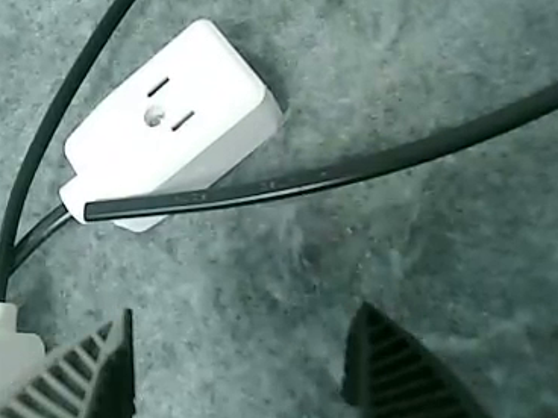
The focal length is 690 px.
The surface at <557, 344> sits 5.7 inches from the camera.
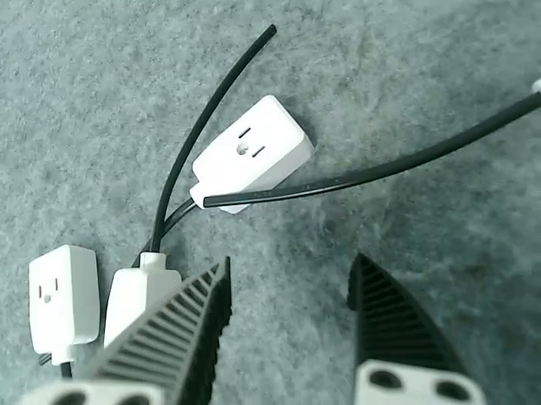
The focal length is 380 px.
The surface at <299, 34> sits 7.4 inches from the camera.
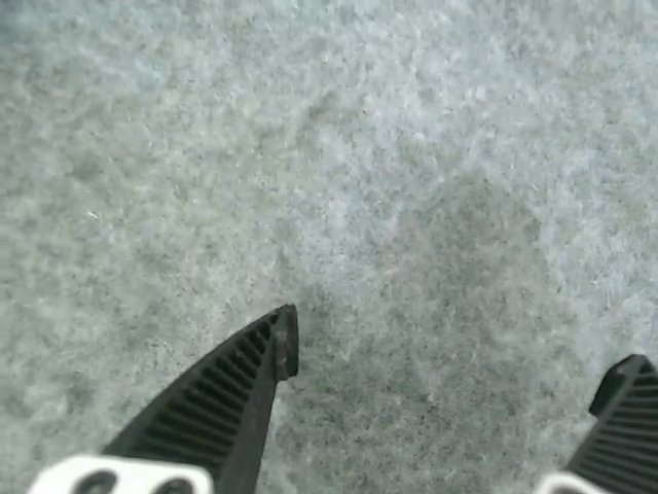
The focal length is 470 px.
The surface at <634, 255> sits 7.2 inches from the camera.
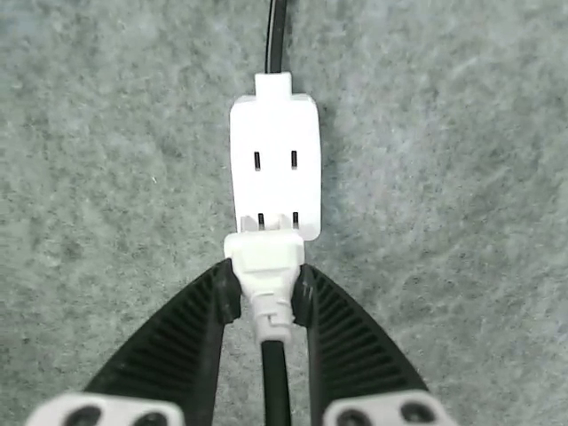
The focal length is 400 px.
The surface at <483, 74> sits 5.7 inches from the camera.
